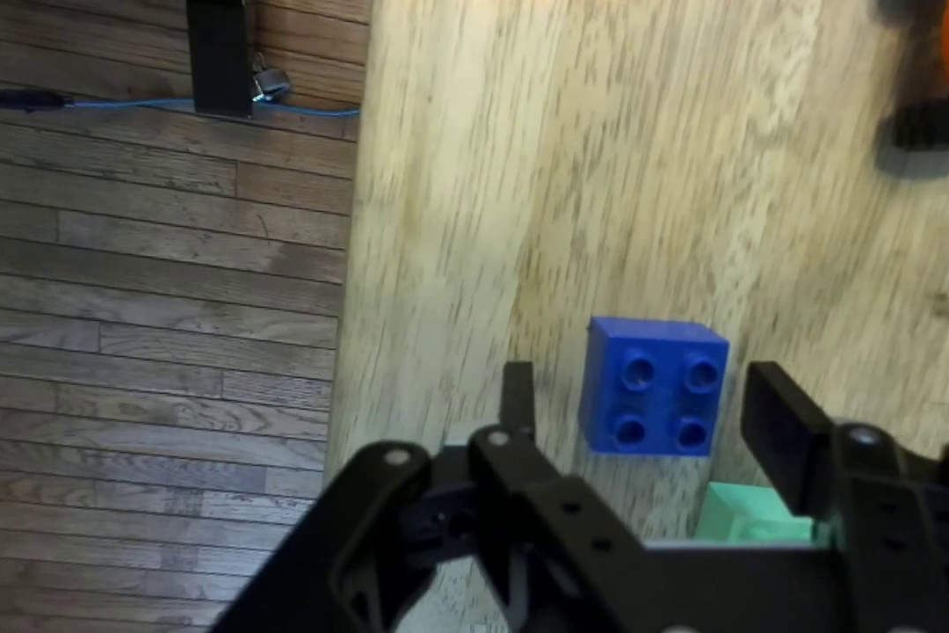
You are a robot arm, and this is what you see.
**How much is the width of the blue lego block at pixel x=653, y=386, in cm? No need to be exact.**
3 cm, roughly.

